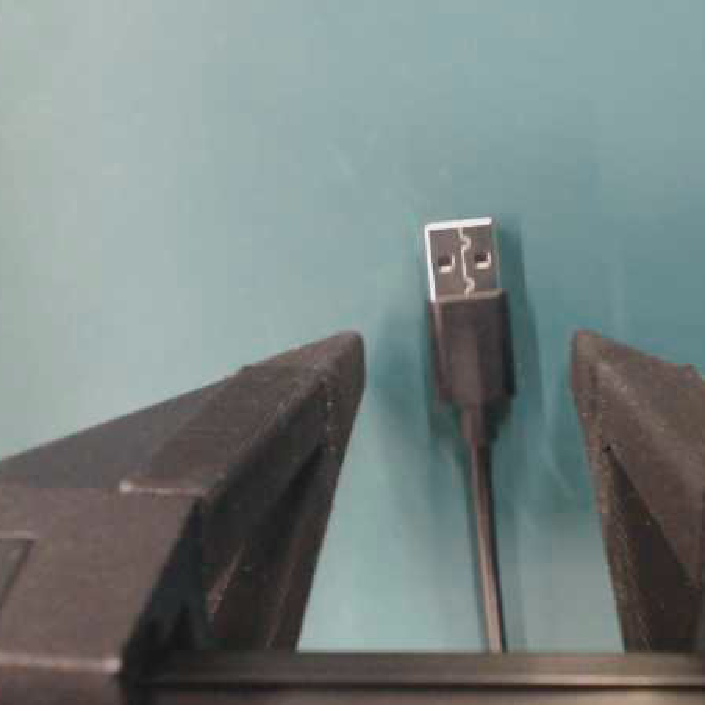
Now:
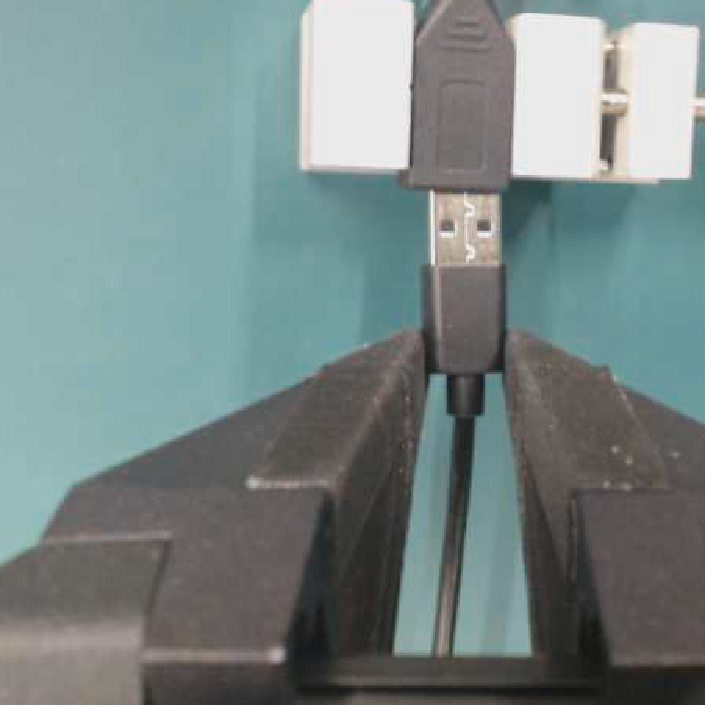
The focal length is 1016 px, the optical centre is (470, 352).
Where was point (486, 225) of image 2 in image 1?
moved
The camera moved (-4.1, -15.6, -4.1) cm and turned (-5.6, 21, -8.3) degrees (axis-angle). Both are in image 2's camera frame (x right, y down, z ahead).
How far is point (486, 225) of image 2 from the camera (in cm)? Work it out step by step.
In image 1: it moved, so can't triangulate
Estimated depth ≈ 7.4 cm
